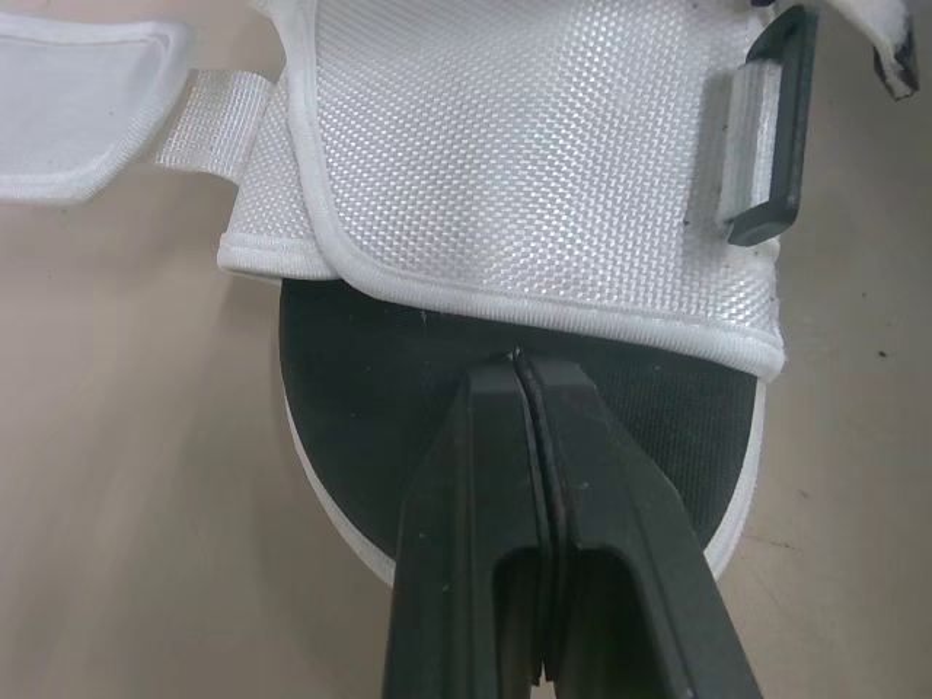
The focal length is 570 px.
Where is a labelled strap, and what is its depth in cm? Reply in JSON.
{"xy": [208, 137], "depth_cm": 12.2}
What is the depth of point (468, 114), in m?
0.106
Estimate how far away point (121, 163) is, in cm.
11.8
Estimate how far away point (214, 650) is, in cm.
10.8
